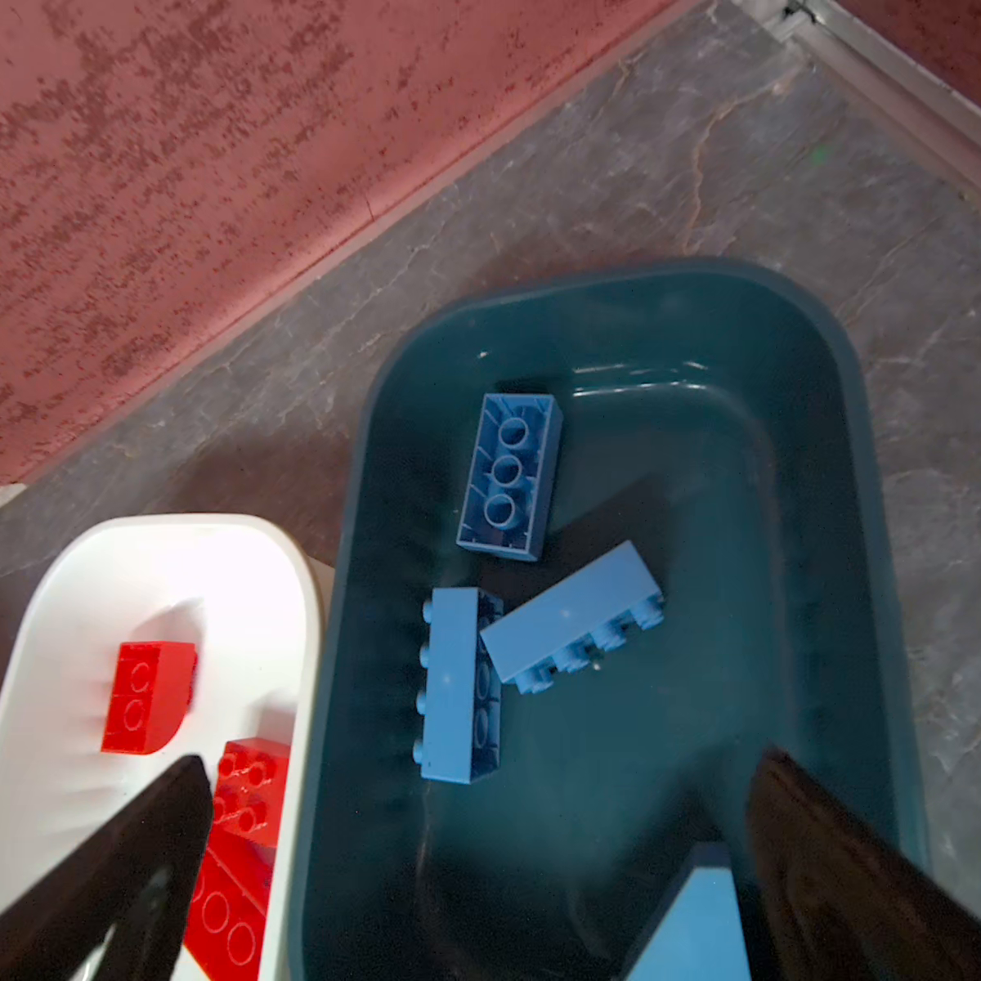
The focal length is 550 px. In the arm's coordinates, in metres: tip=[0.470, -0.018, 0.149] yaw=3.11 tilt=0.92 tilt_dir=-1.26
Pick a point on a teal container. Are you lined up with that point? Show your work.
Teal container: pixel (505, 876)
Where the gripper would land if lowered straight down: (604, 747)
Offset right in the image ≈ -0.040 m
Offset up in the image ≈ -0.041 m
Image right, in the arm's axes = (cos(yaw), sin(yaw)) = (cos(3.11), sin(3.11)) = (-1.000, 0.032)
Image up, in the arm's axes = (-sin(yaw), cos(yaw)) = (-0.032, -1.000)
Move = offset right · image right + offset up · image up = -0.040 · (-1.000, 0.032) + (-0.041) · (-0.032, -1.000) = (0.041, 0.040) m
New position = tip + move = (0.470, -0.018) + (0.041, 0.040) = (0.511, 0.022) m
Distance to move = √(0.041² + 0.040²) = 0.057 m
Lined up (within 0.02 m)? 0.057 ≥ 0.02, so no
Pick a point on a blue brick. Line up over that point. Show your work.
Blue brick: pixel (461, 696)
Where the gripper would land if lowered straight down: (604, 747)
Offset right in the image ≈ -0.044 m
Offset up in the image ≈ 0.017 m
Image right, in the arm's axes = (cos(yaw), sin(yaw)) = (cos(3.11), sin(3.11)) = (-1.000, 0.032)
Image up, in the arm's axes = (-sin(yaw), cos(yaw)) = (-0.032, -1.000)
Move = offset right · image right + offset up · image up = -0.044 · (-1.000, 0.032) + 0.017 · (-0.032, -1.000) = (0.043, -0.018) m
New position = tip + move = (0.470, -0.018) + (0.043, -0.018) = (0.513, -0.036) m
Distance to move = √(0.043² + (-0.018)²) = 0.047 m
Already lined up (within 0.02 m)? 0.047 ≥ 0.02, so no
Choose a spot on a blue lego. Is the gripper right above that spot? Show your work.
Blue lego: pixel (510, 464)
Where the gripper would land if lowered straight down: (604, 747)
Offset right in the image ≈ -0.025 m
Offset up in the image ≈ 0.103 m
Image right, in the arm's axes = (cos(yaw), sin(yaw)) = (cos(3.11), sin(3.11)) = (-1.000, 0.032)
Image up, in the arm's axes = (-sin(yaw), cos(yaw)) = (-0.032, -1.000)
Move = offset right · image right + offset up · image up = -0.025 · (-1.000, 0.032) + 0.103 · (-0.032, -1.000) = (0.022, -0.104) m
New position = tip + move = (0.470, -0.018) + (0.022, -0.104) = (0.492, -0.122) m
Distance to move = √(0.022² + (-0.104)²) = 0.106 m
Lined up (within 0.02 m)? 0.106 ≥ 0.02, so no
